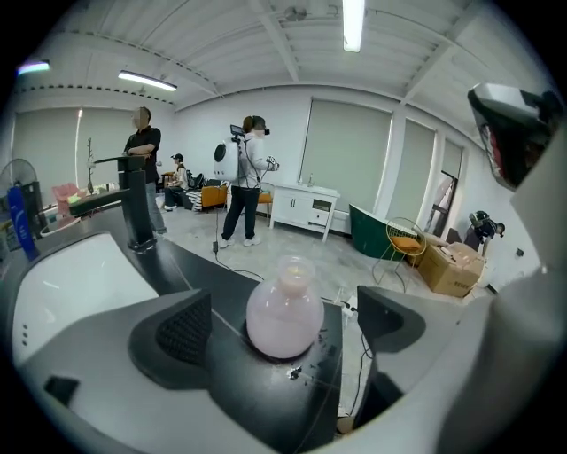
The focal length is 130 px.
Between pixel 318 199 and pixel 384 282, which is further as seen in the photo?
pixel 318 199

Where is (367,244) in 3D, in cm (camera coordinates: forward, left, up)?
(187.1, -124.5, -28.2)

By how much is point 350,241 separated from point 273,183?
1.852 m

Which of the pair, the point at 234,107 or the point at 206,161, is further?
the point at 206,161

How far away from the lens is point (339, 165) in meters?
2.264

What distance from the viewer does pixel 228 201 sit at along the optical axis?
269.6cm

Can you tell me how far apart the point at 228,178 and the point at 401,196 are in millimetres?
2873

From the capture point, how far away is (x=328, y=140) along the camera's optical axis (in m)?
2.181

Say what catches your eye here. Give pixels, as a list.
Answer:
- blue bottle (22, 222)

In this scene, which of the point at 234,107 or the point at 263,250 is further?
the point at 234,107

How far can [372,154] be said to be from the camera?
2.044 metres

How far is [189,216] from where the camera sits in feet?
7.169

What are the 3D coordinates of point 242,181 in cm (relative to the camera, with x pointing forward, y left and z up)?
(129.7, 45.1, 45.9)

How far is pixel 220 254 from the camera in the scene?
1.421 m

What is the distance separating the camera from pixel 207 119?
247.5cm

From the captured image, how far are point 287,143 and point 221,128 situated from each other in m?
1.640

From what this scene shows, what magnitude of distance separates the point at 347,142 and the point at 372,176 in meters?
0.788

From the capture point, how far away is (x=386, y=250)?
172.6cm
